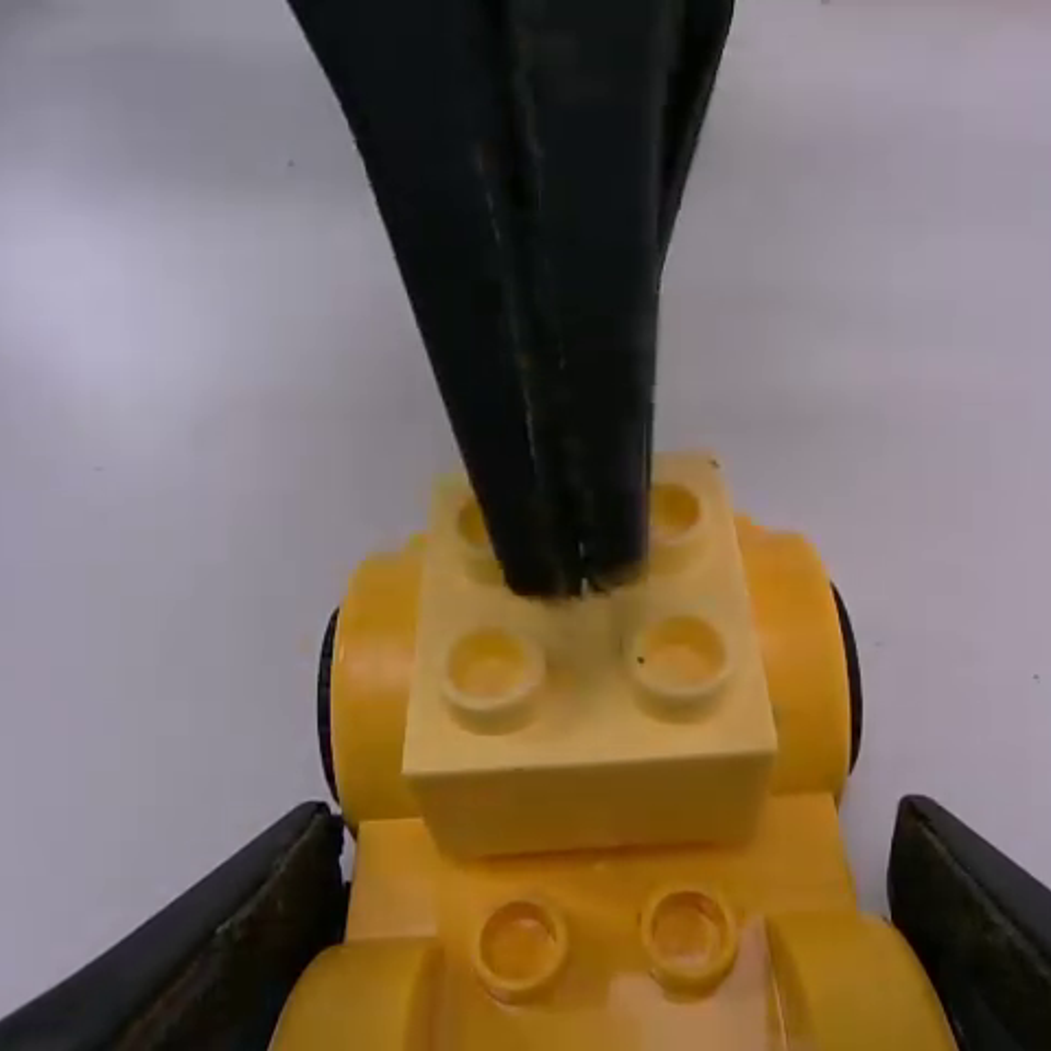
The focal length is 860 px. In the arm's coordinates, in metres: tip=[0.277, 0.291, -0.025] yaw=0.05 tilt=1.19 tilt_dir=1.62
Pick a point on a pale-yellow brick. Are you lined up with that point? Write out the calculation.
Pale-yellow brick: at (601, 806)
Where the gripper would land, going straight down: (619, 850)
Offset right in the image ≈ -0.002 m
Offset up in the image ≈ -0.004 m
Image right, in the arm's axes = (cos(yaw), sin(yaw)) = (cos(0.05), sin(0.05)) = (0.999, 0.050)
Image up, in the arm's axes = (-sin(yaw), cos(yaw)) = (-0.050, 0.999)
Move = offset right · image right + offset up · image up = -0.002 · (0.999, 0.050) + (-0.004) · (-0.050, 0.999) = (-0.002, -0.004) m
Goal = tip + move = (0.277, 0.291) + (-0.002, -0.004) = (0.275, 0.287) m
Length of the move = √((-0.002)² + (-0.004)²) = 0.004 m
Lined up (within 0.02 m)? 0.004 < 0.02, so yes
